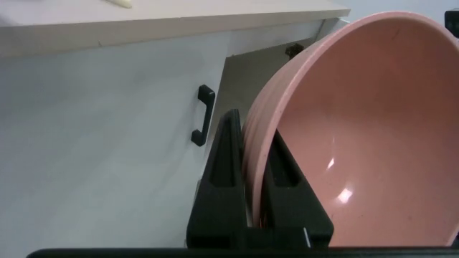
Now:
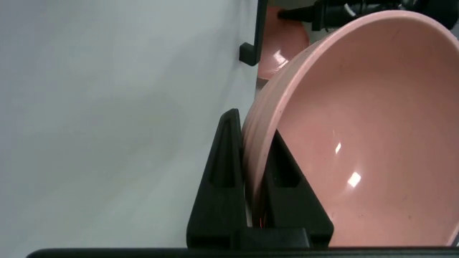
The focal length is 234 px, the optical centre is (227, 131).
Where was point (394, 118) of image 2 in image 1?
hidden
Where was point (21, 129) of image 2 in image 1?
[33, 173]
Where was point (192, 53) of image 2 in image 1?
[157, 134]
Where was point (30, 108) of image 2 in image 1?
[44, 161]
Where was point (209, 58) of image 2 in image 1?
[169, 137]
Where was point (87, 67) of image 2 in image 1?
[88, 139]
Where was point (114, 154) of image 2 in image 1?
[82, 198]
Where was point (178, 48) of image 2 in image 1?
[149, 131]
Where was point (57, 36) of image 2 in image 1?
[78, 123]
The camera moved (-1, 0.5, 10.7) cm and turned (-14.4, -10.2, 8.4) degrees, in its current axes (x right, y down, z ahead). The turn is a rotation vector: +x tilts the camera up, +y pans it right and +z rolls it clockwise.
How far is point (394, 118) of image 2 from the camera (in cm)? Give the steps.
In image 1: hidden, so can't triangulate
Estimated depth ≈ 15.1 cm
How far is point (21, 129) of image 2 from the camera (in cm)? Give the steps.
In image 1: (33, 173)
Lens distortion: small
Corrected for the turn = (33, 173) rotated by (14.4, 10.2, -8.4) degrees = (101, 134)
Parallax in x = 101 − 21 = 80 px
Pixels from centre = 101 − 227 = -126 px
Depth = (focal length × move right − pixels from centre × move ahead) / parallax = (234 × (-1) − (-126) × 10.7) / 80 = (-234 − (-1348.2)) / 80 = 1114.2 / 80 = 13.9 cm
